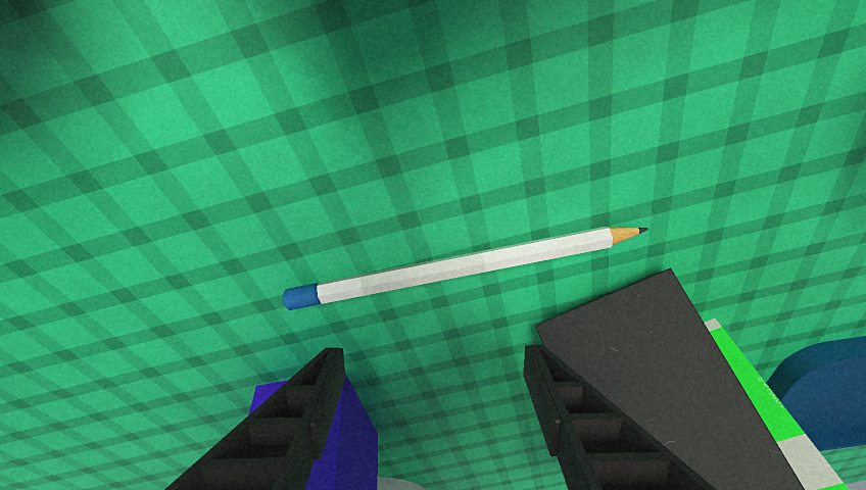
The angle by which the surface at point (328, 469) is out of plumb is 0 deg.
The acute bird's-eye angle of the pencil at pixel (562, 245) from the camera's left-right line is 11 deg.
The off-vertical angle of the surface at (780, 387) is 0 deg.
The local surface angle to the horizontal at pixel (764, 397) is 90 deg.
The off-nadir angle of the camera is 40 deg.
